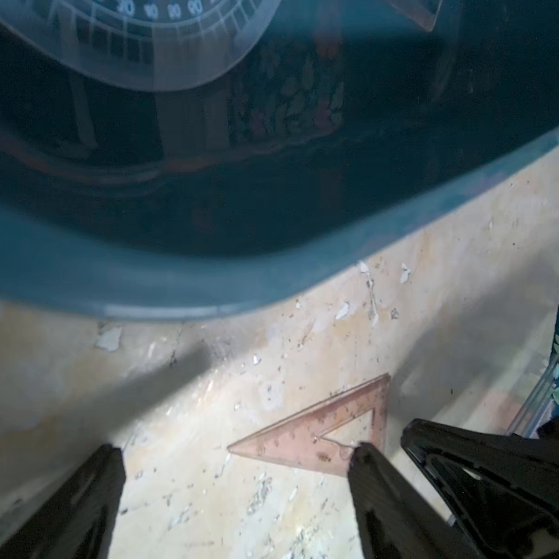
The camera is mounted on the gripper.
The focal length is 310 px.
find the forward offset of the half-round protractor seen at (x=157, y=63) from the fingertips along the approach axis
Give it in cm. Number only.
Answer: 3.7
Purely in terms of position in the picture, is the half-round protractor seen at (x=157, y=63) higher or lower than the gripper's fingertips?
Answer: higher
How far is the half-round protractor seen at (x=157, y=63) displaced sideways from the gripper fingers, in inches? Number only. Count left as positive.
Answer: +0.9
